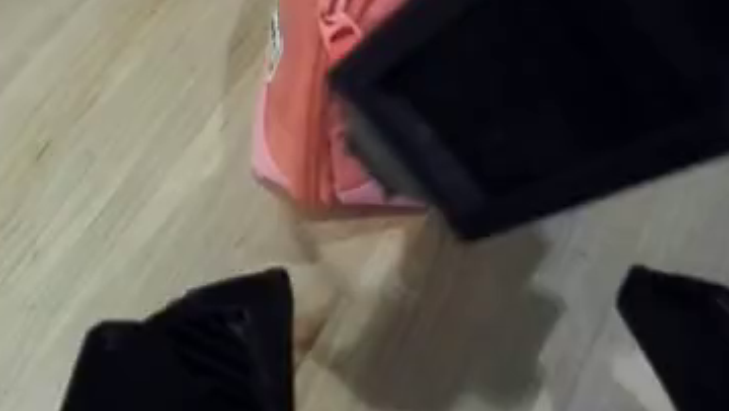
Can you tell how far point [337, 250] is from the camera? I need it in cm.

approximately 29.7cm

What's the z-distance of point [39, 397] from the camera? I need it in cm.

approximately 26.0cm

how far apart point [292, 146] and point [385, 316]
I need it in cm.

approximately 7.5cm

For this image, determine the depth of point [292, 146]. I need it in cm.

approximately 27.0cm

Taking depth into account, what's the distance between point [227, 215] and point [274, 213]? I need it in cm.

approximately 1.9cm

